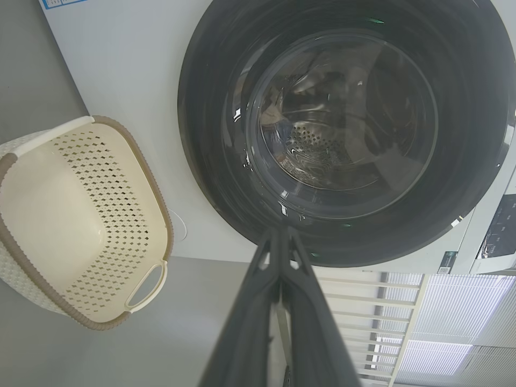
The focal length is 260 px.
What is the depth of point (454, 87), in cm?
33.4
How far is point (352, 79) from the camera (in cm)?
40.5
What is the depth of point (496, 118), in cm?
33.3
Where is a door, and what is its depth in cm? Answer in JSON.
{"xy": [212, 134], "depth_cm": 41.8}
